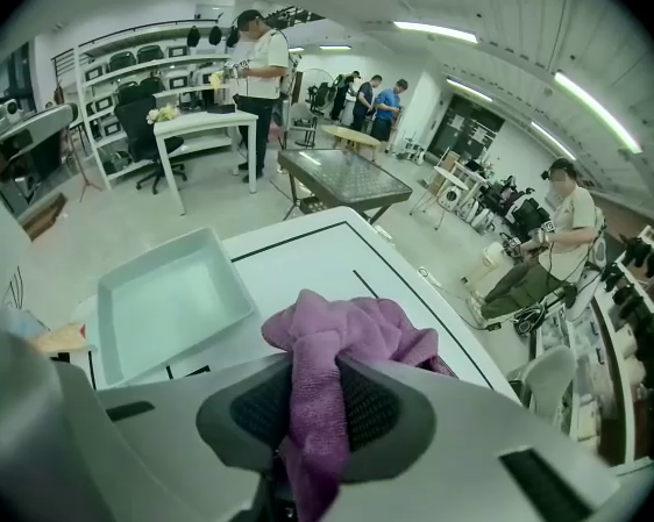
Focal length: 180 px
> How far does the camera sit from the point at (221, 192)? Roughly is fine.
66 inches
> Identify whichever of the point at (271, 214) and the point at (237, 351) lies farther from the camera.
the point at (271, 214)
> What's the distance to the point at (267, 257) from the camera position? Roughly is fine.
11 inches
